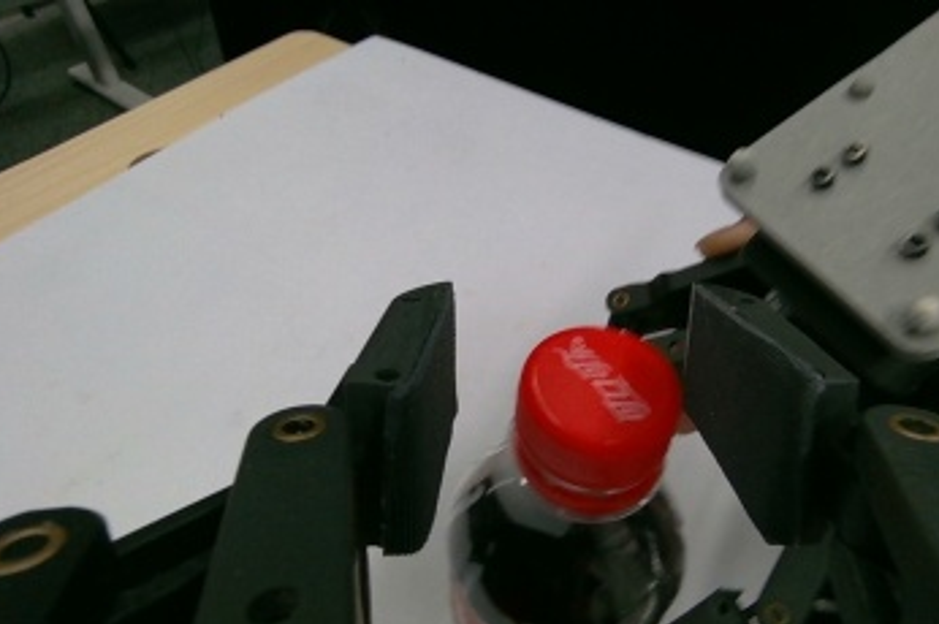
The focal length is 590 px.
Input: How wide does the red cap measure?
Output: 2.9 centimeters
